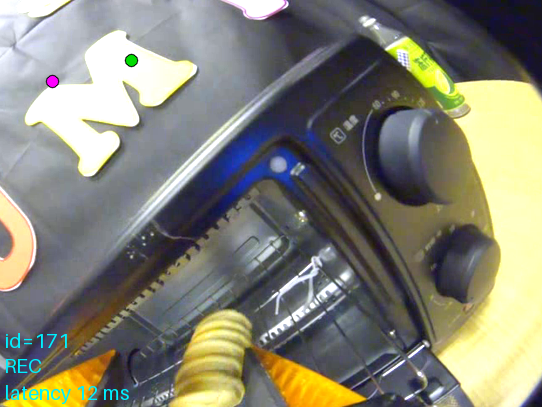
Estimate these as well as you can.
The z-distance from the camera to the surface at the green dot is 48 centimetres.
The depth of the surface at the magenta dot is 44 centimetres.
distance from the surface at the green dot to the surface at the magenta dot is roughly 22 centimetres
